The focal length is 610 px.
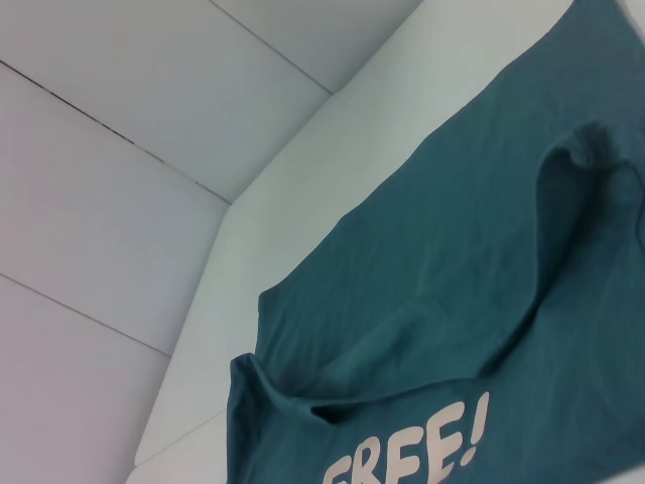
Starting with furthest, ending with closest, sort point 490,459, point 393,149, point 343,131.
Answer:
point 343,131 > point 393,149 > point 490,459

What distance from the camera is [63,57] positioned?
1139 millimetres

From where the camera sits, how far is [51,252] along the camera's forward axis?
42.50 inches

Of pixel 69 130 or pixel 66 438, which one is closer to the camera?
pixel 66 438

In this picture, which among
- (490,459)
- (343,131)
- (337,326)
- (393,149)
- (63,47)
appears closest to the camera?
(490,459)

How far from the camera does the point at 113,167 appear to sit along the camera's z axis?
123.1 centimetres

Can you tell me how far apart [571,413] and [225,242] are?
3.154 ft

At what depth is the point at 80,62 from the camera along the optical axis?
44.88 inches

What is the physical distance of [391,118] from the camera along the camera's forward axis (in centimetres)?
79.8

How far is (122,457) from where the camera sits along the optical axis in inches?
38.92

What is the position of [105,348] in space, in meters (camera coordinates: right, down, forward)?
(-0.385, 0.180, 1.059)

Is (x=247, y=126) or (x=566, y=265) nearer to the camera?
(x=566, y=265)

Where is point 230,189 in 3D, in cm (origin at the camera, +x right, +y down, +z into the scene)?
(-21.6, -12.1, 133.6)

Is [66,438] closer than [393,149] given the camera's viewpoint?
No

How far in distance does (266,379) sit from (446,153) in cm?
28.9

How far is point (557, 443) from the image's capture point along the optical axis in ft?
1.062

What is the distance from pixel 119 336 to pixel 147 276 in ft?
0.442

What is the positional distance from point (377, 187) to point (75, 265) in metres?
0.643

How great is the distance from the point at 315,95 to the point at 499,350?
0.810 m

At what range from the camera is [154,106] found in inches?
47.10

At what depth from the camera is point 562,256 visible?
383 millimetres

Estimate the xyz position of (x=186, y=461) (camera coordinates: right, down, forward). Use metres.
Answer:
(-0.178, 0.273, 0.773)

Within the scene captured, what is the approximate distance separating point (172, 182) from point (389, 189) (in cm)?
74.5
